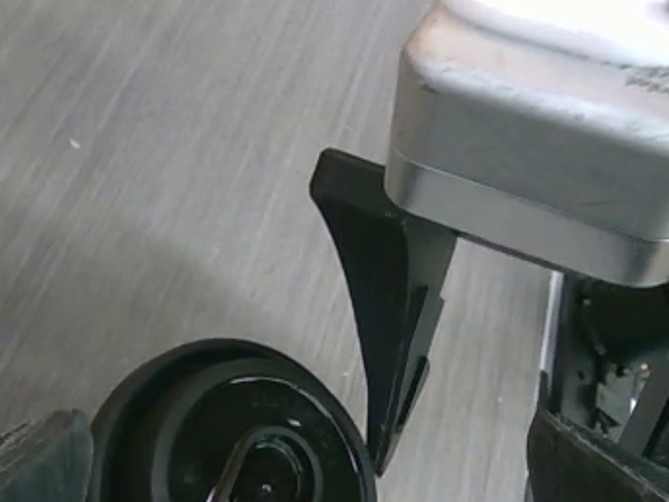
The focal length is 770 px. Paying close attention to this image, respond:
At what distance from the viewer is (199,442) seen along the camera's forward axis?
18.5cm

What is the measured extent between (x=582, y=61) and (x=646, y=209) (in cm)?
1.9

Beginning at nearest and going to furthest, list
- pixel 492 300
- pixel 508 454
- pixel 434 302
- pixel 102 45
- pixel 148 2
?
pixel 434 302
pixel 102 45
pixel 148 2
pixel 508 454
pixel 492 300

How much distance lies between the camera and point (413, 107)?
101mm

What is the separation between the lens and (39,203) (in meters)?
0.29

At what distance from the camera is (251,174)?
1.219 feet

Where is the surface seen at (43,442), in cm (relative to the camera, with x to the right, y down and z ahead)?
(-4.8, 3.1, 12.2)

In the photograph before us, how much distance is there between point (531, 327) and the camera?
0.47 meters

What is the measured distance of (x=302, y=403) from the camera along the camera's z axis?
207 mm

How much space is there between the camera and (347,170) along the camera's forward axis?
15.9 cm

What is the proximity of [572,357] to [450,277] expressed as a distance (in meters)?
0.10

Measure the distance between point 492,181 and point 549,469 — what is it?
0.205 feet

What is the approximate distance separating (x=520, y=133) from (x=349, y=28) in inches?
15.29

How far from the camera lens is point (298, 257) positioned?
370 millimetres

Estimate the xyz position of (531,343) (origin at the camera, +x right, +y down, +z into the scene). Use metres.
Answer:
(0.121, 0.057, 0.465)

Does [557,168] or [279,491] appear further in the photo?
[279,491]

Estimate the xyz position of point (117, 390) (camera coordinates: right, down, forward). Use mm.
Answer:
(-54, 34, 186)

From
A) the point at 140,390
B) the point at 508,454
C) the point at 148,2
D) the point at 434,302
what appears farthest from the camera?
the point at 508,454

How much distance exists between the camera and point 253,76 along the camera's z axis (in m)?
0.40

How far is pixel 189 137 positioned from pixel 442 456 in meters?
0.20

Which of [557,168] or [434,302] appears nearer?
[557,168]

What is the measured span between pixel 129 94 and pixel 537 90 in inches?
11.03

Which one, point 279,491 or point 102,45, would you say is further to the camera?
point 102,45
